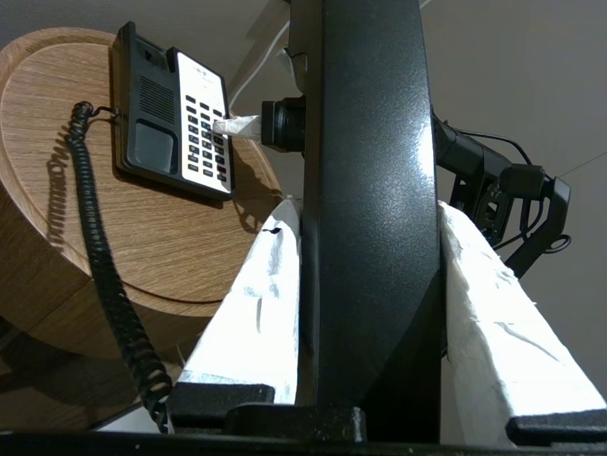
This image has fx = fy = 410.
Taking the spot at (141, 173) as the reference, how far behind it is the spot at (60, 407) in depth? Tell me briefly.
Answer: My estimate is 39.5 cm.
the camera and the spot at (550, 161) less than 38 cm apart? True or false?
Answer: false
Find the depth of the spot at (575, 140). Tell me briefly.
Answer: 75.0 cm or so.
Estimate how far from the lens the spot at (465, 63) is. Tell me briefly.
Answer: Roughly 83.5 cm from the viewpoint.
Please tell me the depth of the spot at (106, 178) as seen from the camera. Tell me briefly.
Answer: The depth is 46.6 cm.
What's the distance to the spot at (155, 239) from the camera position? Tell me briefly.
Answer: 47.4 cm or so.
